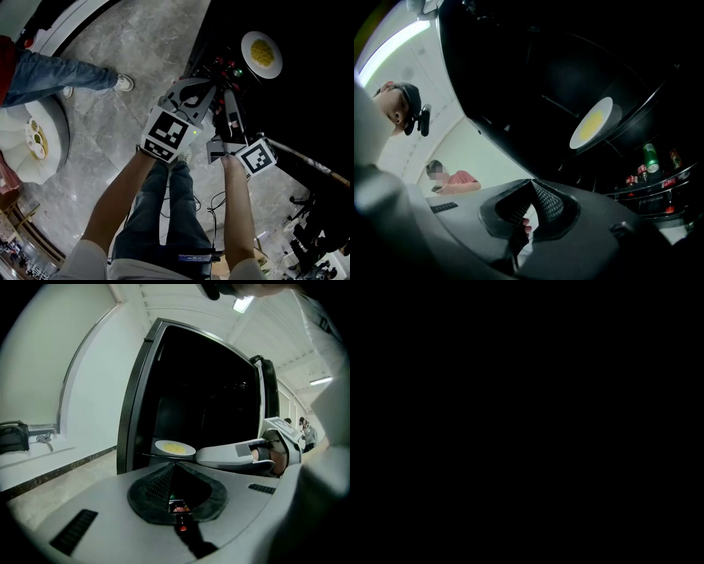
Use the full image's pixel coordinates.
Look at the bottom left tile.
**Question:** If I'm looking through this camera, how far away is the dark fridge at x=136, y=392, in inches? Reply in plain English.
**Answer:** I'd say 5.0 inches.

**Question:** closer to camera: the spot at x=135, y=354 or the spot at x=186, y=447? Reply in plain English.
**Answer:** The nearer one is the spot at x=186, y=447.

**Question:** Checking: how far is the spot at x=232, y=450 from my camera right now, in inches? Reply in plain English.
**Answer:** Maybe 3.4 inches.

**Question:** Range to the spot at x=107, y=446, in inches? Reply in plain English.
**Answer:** 45.2 inches.

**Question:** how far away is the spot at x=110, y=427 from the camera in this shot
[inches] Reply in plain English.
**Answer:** That's 45.7 inches.

